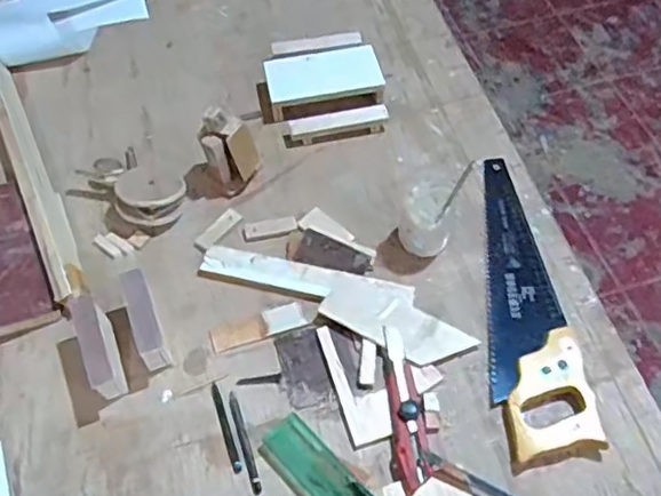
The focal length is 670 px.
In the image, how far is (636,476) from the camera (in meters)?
0.681

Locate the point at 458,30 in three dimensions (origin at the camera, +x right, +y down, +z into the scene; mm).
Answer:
(396, -676, 2066)

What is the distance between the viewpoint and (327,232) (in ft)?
2.769

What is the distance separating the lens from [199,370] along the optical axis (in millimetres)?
757

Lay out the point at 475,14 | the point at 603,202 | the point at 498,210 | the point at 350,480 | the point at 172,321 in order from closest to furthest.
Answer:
the point at 350,480 < the point at 172,321 < the point at 498,210 < the point at 603,202 < the point at 475,14

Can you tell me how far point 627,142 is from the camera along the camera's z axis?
176.3 cm

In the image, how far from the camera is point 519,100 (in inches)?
73.67

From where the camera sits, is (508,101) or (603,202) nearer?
(603,202)

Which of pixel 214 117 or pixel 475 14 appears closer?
pixel 214 117

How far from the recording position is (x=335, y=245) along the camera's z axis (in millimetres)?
831

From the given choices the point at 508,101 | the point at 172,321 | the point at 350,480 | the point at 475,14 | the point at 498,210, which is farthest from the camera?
the point at 475,14

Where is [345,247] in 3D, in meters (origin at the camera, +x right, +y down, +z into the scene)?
(0.019, -0.001, 0.828)

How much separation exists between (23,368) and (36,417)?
6.5 centimetres

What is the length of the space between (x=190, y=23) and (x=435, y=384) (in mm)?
735

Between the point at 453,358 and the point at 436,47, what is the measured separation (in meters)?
0.552

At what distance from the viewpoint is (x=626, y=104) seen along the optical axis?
1821 millimetres

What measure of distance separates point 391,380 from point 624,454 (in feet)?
0.826

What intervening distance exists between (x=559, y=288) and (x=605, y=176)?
1.005 metres

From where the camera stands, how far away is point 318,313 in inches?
30.80

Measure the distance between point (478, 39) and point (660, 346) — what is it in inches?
42.40

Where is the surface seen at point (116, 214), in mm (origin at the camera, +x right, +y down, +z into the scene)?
(-284, -45, 880)

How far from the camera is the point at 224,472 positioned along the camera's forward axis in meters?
0.690

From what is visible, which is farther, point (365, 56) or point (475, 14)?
point (475, 14)
